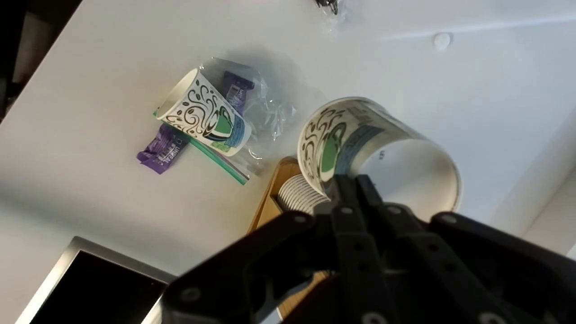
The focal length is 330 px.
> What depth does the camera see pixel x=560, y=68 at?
Roughly 728 millimetres.
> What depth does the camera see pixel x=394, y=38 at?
Roughly 583 millimetres.
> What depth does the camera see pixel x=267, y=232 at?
Roughly 112 millimetres.
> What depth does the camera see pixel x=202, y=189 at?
Roughly 546 millimetres.
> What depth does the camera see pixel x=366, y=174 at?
Roughly 166 millimetres.
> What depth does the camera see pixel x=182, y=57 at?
Roughly 482 millimetres.
